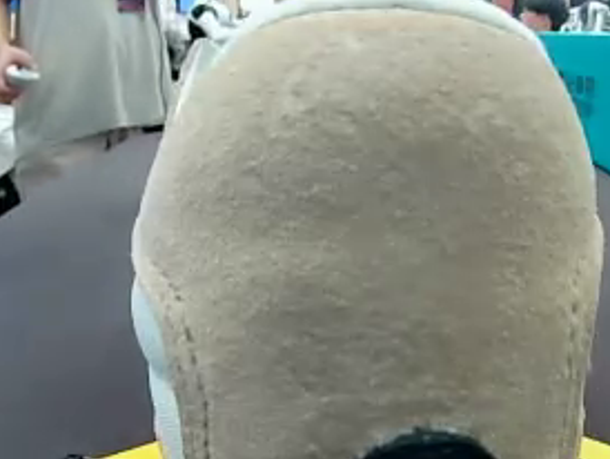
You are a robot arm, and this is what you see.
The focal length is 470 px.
Please determine whether the point at [32, 232] is closer to the camera than the point at [130, 255]. -> No.
How far back from the point at [497, 437] is the point at [41, 335] along the optical axis? Use a full sentence. -> The camera's distance to the point at [41, 335] is greater than its distance to the point at [497, 437] by 0.161 metres.
what depth is the point at [123, 181] at
Use a full sentence. -> The z-distance from the camera to the point at [123, 181] is 0.499 metres.
How far is the point at [148, 3] from where the picture was taken? Use a full sentence. -> Measured from the camera, the point at [148, 3] is 0.925 metres away.
